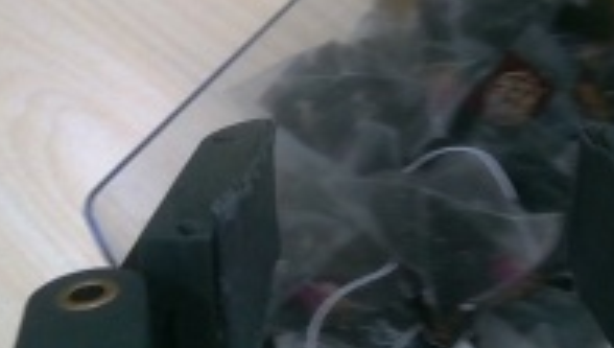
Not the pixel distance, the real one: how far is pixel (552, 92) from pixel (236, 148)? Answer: about 122 mm
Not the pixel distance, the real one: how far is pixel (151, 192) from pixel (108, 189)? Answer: about 13 mm
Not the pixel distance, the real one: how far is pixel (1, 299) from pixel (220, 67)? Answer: about 105 mm
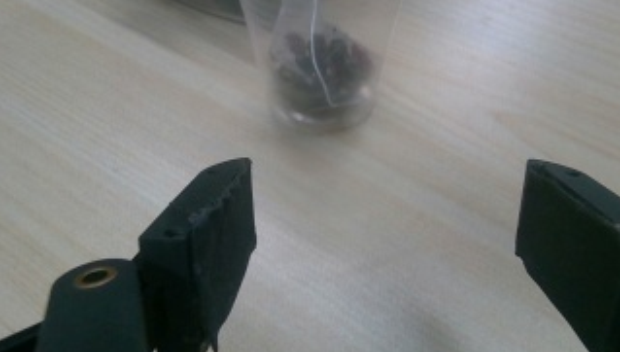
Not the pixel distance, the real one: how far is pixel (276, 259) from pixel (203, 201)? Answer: about 75 mm
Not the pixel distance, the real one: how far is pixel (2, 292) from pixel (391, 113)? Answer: about 153 mm
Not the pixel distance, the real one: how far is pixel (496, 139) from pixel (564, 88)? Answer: about 52 mm
